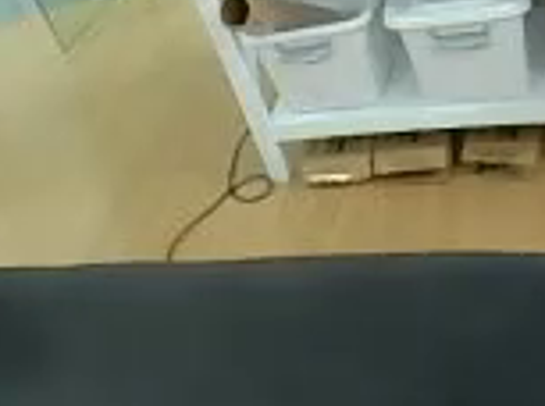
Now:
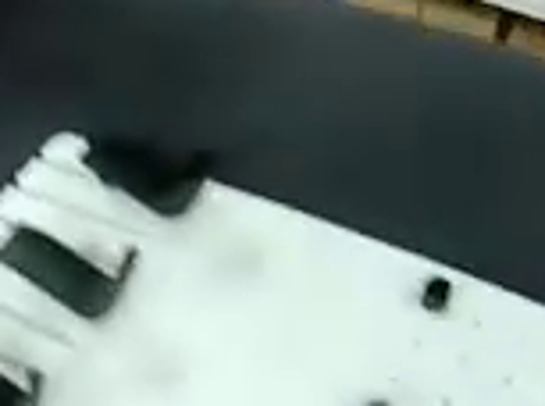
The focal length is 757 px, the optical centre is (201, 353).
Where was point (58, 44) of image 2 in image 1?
out of view
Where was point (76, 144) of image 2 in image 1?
out of view
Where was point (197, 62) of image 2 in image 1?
[46, 382]
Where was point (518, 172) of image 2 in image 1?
out of view
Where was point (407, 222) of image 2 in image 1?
out of view
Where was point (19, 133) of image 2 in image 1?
out of view
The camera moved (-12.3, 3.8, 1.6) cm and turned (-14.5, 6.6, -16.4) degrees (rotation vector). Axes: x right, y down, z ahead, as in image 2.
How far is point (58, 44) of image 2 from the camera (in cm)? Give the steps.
In image 1: out of view, so can't triangulate
Depth ≈ 42.1 cm
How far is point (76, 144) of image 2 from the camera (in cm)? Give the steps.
In image 1: out of view, so can't triangulate
Depth ≈ 35.6 cm
